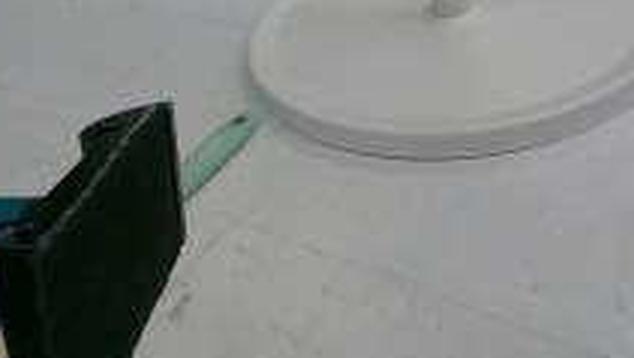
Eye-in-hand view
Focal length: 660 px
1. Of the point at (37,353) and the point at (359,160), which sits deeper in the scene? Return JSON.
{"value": "point at (359,160)"}
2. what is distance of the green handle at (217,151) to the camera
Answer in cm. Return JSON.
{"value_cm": 28}
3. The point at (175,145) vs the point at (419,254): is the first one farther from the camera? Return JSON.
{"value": false}
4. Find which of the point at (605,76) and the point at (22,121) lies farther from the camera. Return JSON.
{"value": "point at (22,121)"}
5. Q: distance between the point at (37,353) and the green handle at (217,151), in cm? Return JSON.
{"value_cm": 21}
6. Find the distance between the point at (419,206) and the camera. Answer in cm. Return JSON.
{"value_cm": 23}
